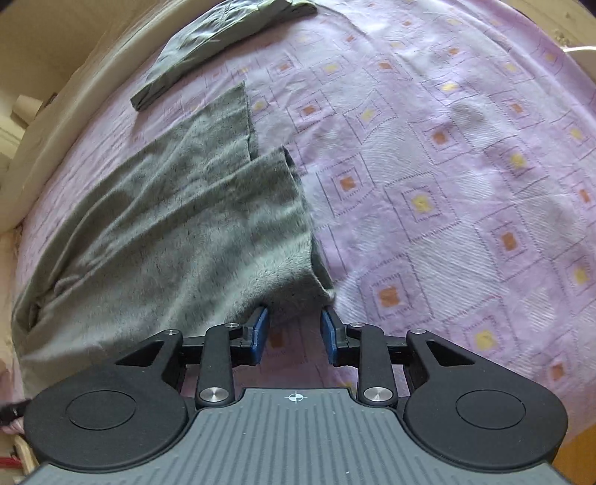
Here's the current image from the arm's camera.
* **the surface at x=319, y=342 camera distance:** 6.2 inches
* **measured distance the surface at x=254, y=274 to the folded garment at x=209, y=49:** 14.7 inches
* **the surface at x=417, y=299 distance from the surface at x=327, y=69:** 8.8 inches
